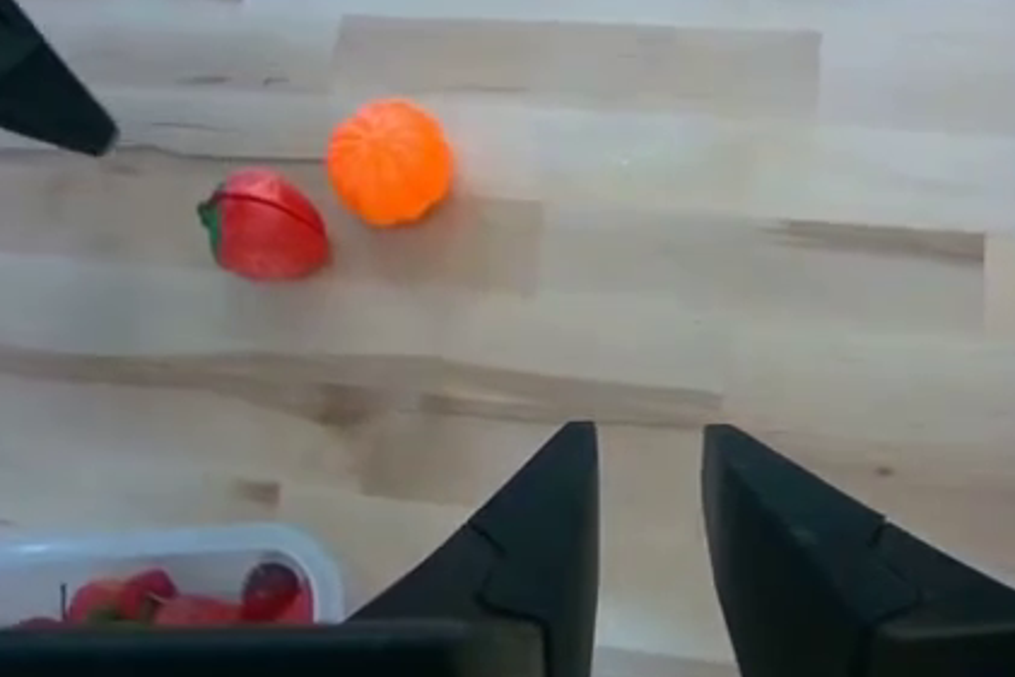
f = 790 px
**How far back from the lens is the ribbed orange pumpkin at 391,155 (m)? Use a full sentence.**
The estimated depth of the ribbed orange pumpkin at 391,155 from the camera is 0.316 m.

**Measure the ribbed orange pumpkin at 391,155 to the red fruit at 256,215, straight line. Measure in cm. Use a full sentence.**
The distance separating the ribbed orange pumpkin at 391,155 and the red fruit at 256,215 is roughly 5.9 cm.

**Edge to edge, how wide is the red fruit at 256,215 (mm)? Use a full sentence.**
In reality, the red fruit at 256,215 is 47 mm wide.

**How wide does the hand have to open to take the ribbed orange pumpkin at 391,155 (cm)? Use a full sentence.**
The span of the ribbed orange pumpkin at 391,155 from edge to edge is 4.9 cm.

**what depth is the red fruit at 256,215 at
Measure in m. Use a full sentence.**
Seen from the camera, the red fruit at 256,215 lies at a depth of 0.314 m.

